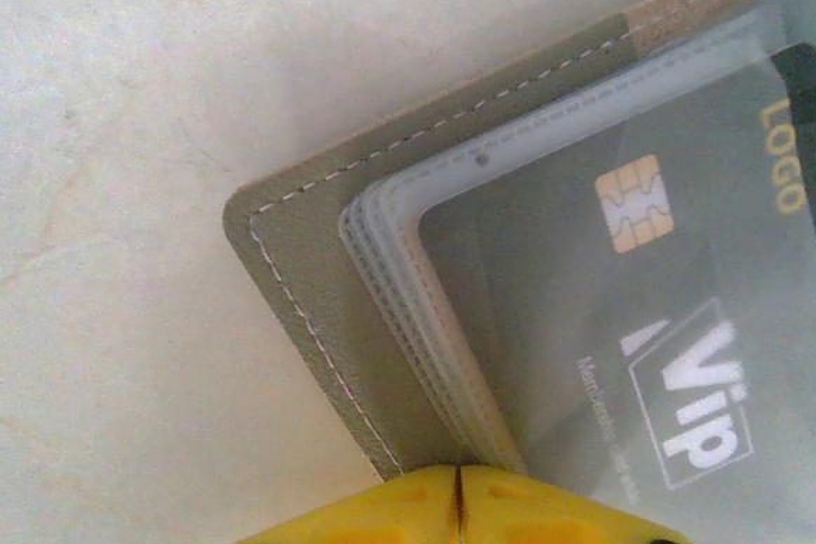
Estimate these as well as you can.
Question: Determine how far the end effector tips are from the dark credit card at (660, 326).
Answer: 4.3 centimetres

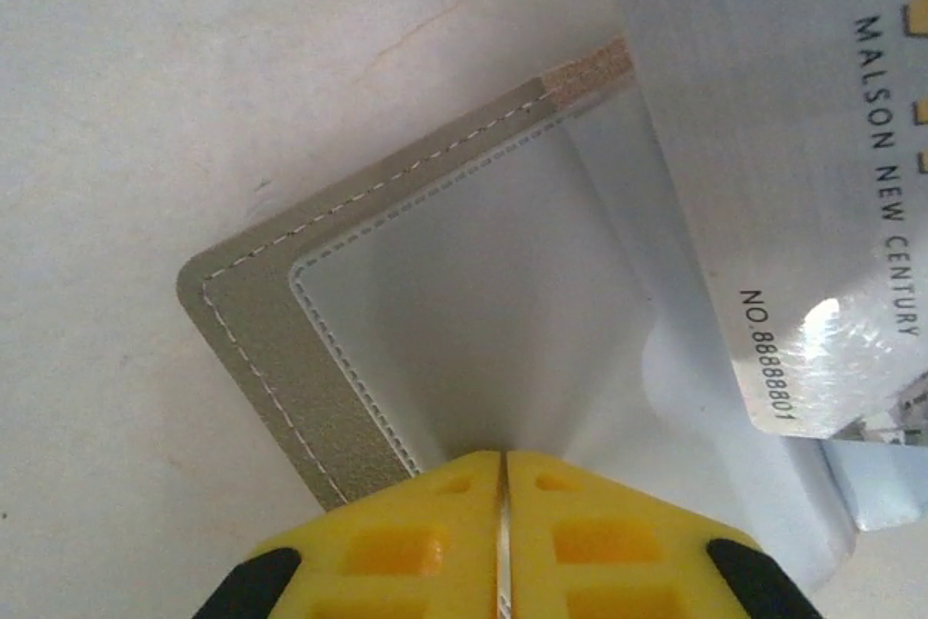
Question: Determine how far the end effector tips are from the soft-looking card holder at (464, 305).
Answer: 2.8 centimetres

